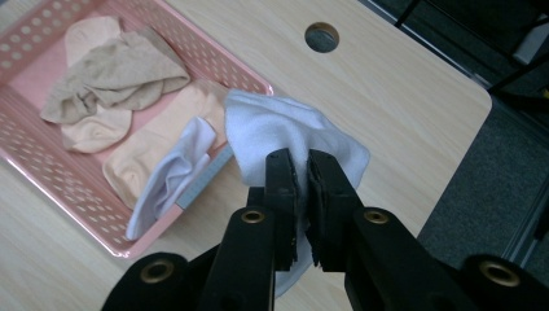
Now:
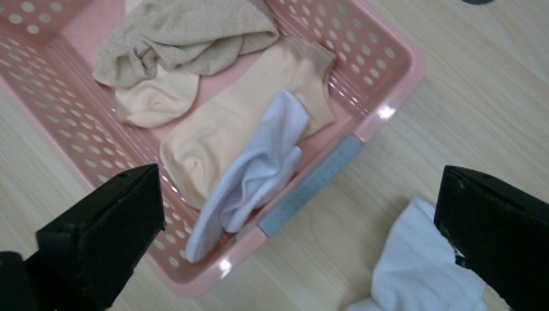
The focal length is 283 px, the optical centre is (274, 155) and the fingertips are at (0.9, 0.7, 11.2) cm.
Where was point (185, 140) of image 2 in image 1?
[123, 159]
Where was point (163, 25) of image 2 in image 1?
[100, 75]
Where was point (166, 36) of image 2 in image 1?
[103, 83]
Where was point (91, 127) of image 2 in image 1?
[42, 155]
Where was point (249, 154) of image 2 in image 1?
[168, 158]
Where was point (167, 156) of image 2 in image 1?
[109, 172]
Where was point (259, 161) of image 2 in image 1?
[177, 164]
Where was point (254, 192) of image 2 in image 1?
[176, 187]
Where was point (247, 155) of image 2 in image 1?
[166, 159]
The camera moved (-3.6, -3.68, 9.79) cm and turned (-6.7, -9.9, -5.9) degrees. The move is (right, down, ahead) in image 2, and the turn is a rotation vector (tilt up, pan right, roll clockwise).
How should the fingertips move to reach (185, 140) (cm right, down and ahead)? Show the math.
In image 1: (123, 159)
Lens distortion: small
With the camera's turn undone = (123, 159) rotated by (6.7, 9.9, 5.9) degrees = (182, 114)
Parallax in y = 114 - 140 = -26 px
Pixels from centre = 114 - 155 = -41 px
Depth = (focal length × move down - pixels from centre × move ahead) / parallax = (283 × (-3.68) - (-41) × 9.79) / (-26) = (-1041.44 - (-401.39)) / (-26) = -640.05 / (-26) = 24.6 cm
Right of the camera = (x - centre x) × depth / focal length = (185 - 274) × 24.6 / 283 = -7.7 cm
Down from the camera = (y - centre y) × depth / focal length = (140 - 155) × 24.6 / 283 = -1.3 cm
Offset = (right, down, depth) - fingertips = (-7.7, -1.3, 24.6) - (0.9, 0.7, 11.2) = (-8.6, -2.0, 13.4) cm
Would the fingertips close on that exact spot? no
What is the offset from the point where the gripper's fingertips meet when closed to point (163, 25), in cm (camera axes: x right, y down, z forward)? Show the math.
In image 1: (100, 75)
Lens distortion: small
With the camera's turn undone = (100, 75) rotated by (6.7, 9.9, 5.9) degrees = (166, 32)
Parallax in y = 32 - 25 = 7 px, too small to triangulate
Depth by eye ≈ 24.9 cm
Right of the camera ≈ -9.8 cm
Down from the camera ≈ -11.6 cm
Offset = (right, down, depth) - fingertips = (-9.8, -11.6, 24.9) - (0.9, 0.7, 11.2) = (-10.7, -12.3, 13.7) cm
Would the fingertips close on that exact spot? no
